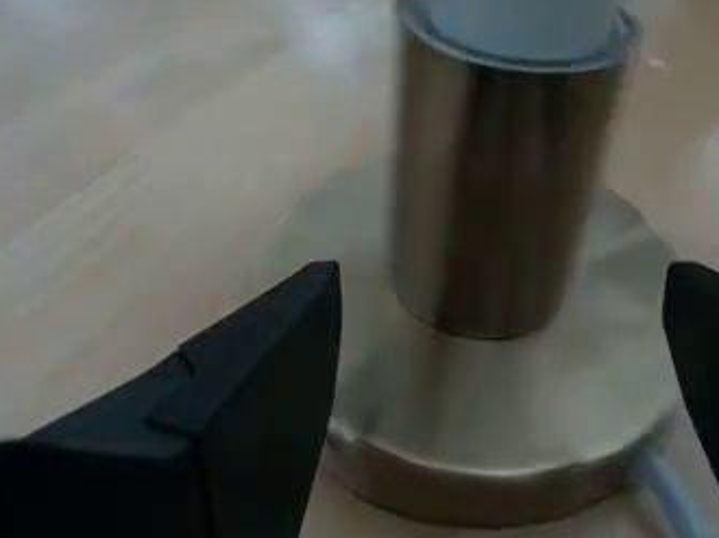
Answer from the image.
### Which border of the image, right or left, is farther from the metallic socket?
Left.

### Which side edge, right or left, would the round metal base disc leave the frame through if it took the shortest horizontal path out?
Right.

